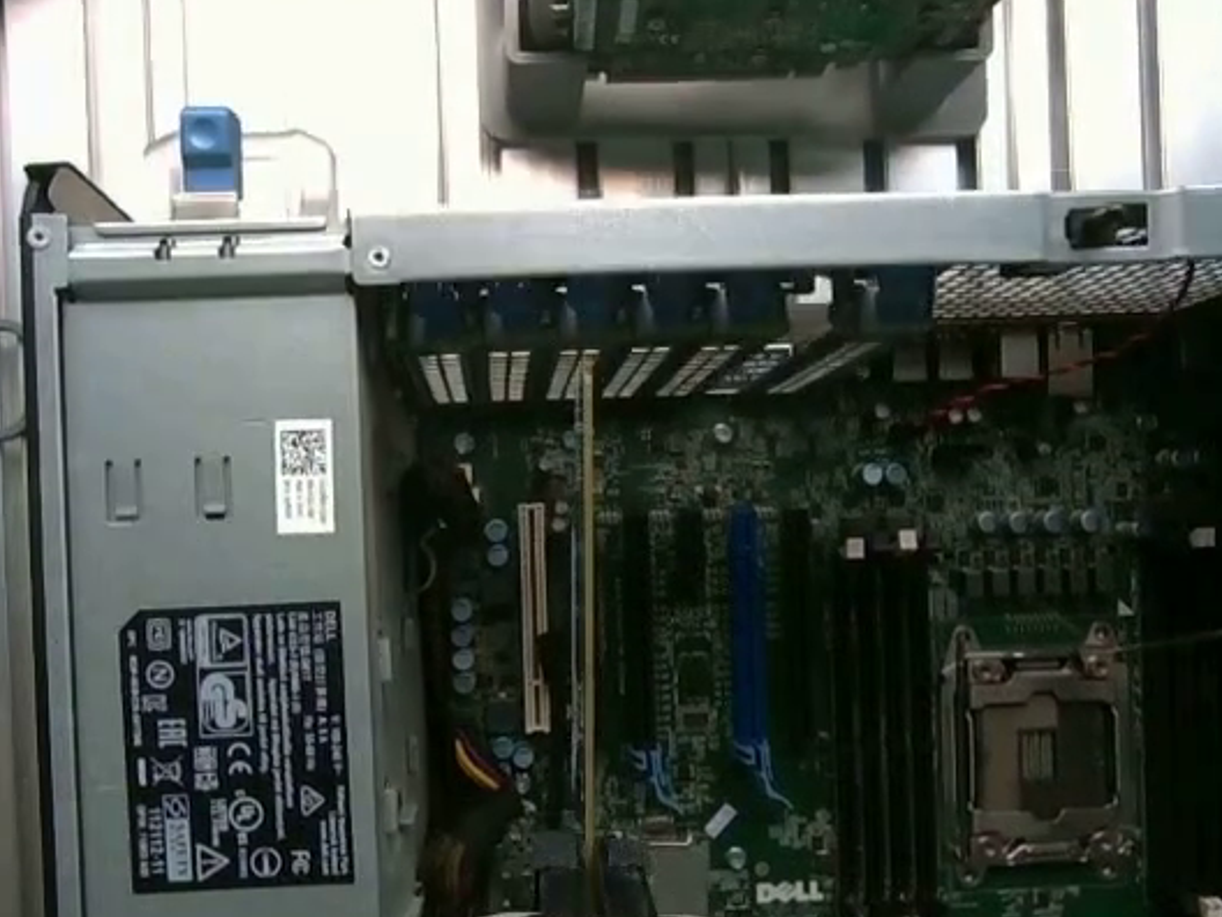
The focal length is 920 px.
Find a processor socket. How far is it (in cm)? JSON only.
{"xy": [1042, 786], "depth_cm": 35.4}
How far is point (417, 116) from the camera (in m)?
0.369
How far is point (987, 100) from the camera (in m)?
0.374
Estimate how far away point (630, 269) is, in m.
0.203
